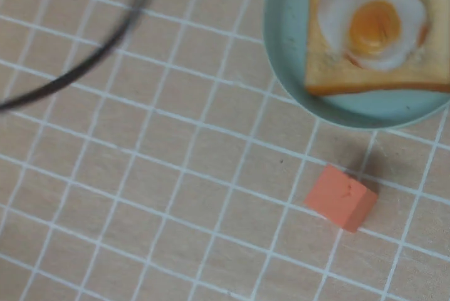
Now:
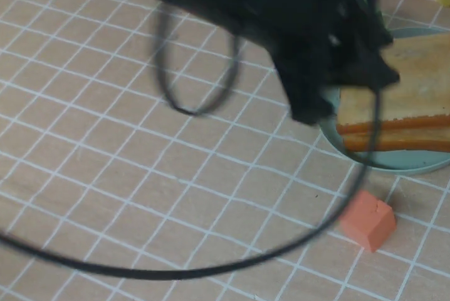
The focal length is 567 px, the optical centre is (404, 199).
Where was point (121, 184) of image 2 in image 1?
[60, 159]
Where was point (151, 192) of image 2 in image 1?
[94, 168]
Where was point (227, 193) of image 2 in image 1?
[178, 164]
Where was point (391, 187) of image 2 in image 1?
[368, 145]
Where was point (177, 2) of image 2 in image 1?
moved
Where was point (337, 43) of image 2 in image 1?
moved
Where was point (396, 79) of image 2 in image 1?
moved
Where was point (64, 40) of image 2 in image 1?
out of view
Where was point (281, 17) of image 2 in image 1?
moved
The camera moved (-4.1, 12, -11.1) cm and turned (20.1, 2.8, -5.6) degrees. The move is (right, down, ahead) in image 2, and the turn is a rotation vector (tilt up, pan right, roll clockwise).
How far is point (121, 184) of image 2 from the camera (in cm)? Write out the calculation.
Match in image 1: (60, 159)
Lens distortion: small
With the camera's turn undone = (60, 159) rotated by (-20.1, -2.8, 5.6) degrees = (6, 326)
Parallax in y = 326 - 184 = 142 px
Pixels from centre = 326 - 199 = 127 px
Depth = (focal length * move down - pixels from centre * move ahead) / parallax = (567 * 12 - 127 * (-11.1)) / 142 = (6804 - (-1409.7)) / 142 = 8213.7 / 142 = 57.8 cm
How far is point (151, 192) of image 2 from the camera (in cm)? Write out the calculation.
Match in image 1: (94, 168)
Lens distortion: small
With the camera's turn undone = (94, 168) rotated by (-20.1, -2.8, 5.6) degrees = (40, 339)
Parallax in y = 339 - 192 = 147 px
Pixels from centre = 339 - 199 = 140 px
Depth = (focal length * move down - pixels from centre * move ahead) / parallax = (567 * 12 - 140 * (-11.1)) / 147 = (6804 - (-1554)) / 147 = 8358 / 147 = 56.9 cm
